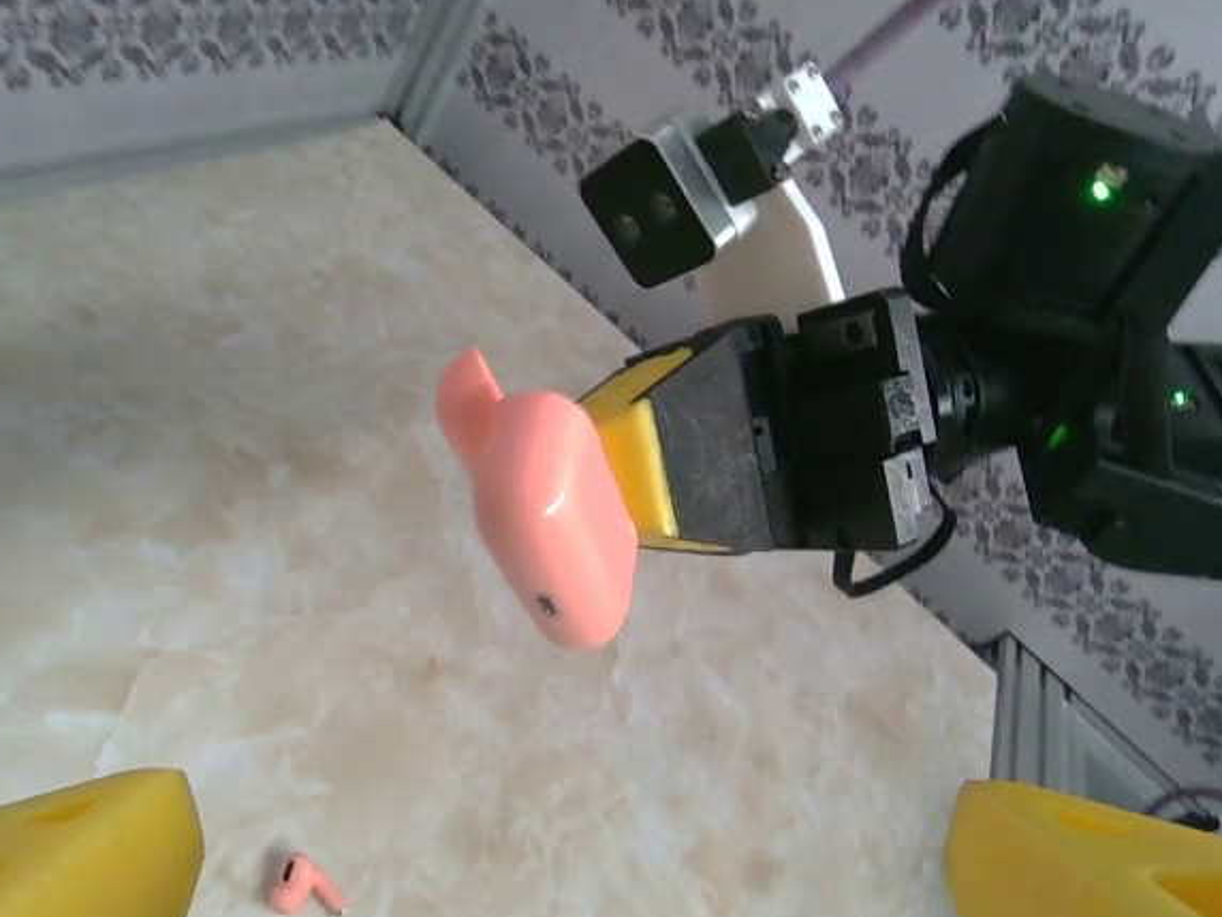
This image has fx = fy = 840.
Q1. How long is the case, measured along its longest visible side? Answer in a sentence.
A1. I'd put the case at 5.6cm.

